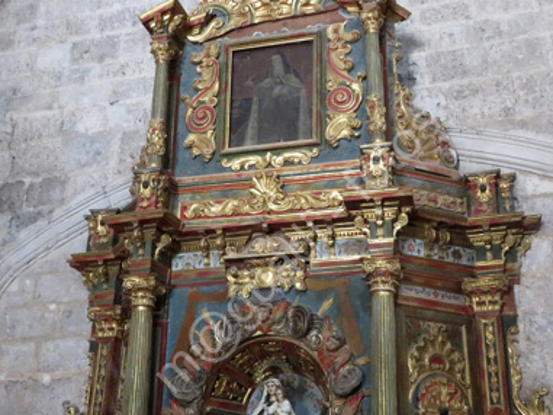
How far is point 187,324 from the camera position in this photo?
18.2ft

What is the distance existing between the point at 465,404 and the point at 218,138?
257 centimetres

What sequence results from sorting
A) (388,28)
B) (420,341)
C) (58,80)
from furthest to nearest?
(58,80) → (388,28) → (420,341)

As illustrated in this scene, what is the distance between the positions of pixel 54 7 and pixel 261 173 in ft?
11.3

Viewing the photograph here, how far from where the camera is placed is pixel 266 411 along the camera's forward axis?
5448 mm

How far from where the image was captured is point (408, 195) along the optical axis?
5141 millimetres

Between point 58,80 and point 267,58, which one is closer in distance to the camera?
point 267,58

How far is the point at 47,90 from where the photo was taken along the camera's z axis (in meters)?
7.68

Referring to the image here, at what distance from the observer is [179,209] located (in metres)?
5.97

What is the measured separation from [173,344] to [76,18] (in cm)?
380

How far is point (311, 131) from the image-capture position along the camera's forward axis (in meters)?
5.95

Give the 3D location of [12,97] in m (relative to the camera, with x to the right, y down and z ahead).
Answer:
(-2.41, -0.99, 7.76)

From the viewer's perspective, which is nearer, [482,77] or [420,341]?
[420,341]

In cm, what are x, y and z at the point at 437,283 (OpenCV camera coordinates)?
(106, 50, 541)

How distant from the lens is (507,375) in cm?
527

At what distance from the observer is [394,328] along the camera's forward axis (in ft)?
16.4

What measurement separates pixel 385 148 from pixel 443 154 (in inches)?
25.1

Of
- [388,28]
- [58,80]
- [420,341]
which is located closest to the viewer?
[420,341]

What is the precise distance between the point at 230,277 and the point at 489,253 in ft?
5.75

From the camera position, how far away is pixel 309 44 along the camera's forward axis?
6240 millimetres

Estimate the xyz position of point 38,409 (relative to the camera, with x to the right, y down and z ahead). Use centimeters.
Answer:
(-185, 157, 641)

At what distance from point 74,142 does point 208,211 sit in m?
2.08

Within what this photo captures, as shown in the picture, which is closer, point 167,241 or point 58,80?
point 167,241
